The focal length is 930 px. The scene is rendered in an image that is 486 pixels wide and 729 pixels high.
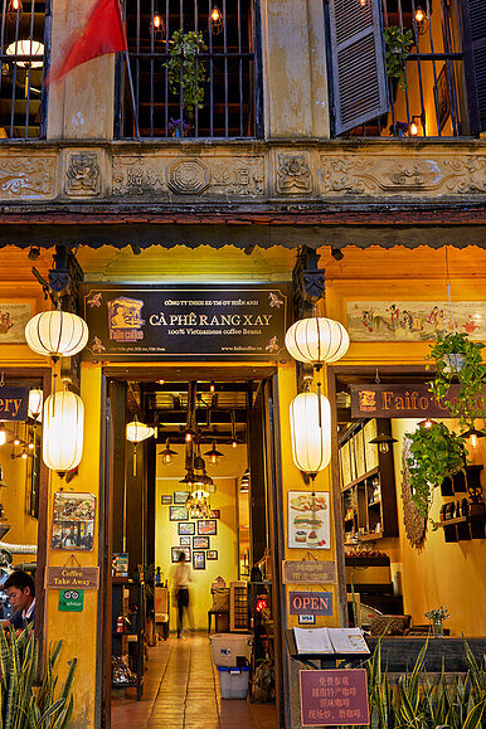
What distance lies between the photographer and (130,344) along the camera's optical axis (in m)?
8.93

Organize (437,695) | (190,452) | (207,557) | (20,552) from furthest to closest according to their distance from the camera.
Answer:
(207,557) → (190,452) → (20,552) → (437,695)

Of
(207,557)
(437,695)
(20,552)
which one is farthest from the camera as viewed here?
(207,557)

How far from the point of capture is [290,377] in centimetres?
899

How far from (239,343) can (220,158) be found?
1830 mm

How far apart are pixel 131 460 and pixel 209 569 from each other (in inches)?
366

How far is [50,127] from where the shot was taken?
9.05 meters

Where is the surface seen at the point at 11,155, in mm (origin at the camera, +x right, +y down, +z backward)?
(-2281, -2057, -8950)

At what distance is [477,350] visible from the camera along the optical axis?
831 cm

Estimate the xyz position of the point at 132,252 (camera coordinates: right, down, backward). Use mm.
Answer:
(-1060, -1079, -8895)

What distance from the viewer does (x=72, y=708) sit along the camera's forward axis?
27.2 feet

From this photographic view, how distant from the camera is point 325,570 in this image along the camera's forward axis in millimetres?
8758

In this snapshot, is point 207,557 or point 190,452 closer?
point 190,452

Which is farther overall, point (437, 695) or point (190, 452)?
point (190, 452)

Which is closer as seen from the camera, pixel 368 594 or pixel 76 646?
pixel 76 646

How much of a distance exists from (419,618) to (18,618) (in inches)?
238

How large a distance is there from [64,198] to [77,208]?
19.1 inches

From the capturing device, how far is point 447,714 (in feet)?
25.5

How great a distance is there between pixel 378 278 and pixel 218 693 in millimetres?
5868

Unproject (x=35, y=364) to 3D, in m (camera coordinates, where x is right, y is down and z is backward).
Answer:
(-2.01, 0.00, -9.03)

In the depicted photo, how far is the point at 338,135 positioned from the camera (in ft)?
30.0

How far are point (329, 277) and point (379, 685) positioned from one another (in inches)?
143

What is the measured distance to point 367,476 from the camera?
1608 cm
